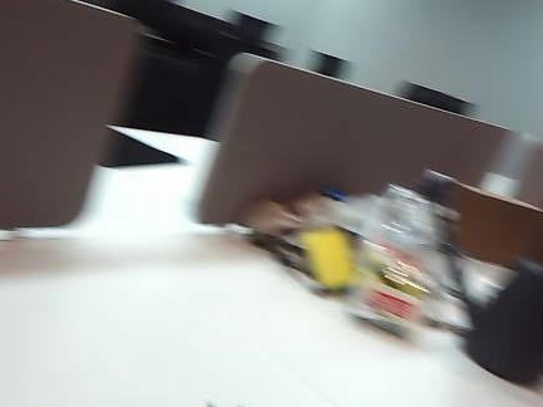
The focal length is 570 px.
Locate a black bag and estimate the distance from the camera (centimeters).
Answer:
(514, 323), 88.6 centimeters

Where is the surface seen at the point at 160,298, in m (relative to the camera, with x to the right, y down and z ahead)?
(-0.153, 0.130, 0.786)

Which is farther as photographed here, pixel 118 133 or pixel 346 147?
pixel 118 133

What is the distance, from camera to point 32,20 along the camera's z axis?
2.250ft

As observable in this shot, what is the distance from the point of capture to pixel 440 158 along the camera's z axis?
4.687 ft

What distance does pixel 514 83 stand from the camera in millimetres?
2847

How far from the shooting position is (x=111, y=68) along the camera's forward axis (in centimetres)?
77.8

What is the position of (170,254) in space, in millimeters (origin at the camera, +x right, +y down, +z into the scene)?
(-166, 83, 936)

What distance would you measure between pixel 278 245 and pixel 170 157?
58.2 cm

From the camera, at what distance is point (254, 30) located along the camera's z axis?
331.0 centimetres

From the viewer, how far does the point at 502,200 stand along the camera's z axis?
1.467 m

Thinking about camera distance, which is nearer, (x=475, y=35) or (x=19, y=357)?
(x=19, y=357)

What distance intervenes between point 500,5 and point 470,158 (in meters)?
1.776

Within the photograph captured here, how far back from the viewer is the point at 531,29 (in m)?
2.805

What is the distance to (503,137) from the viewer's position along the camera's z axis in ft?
5.102

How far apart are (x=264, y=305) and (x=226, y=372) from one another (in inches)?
8.01

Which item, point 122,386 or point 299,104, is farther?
point 299,104

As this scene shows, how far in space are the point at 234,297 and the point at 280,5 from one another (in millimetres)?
3260
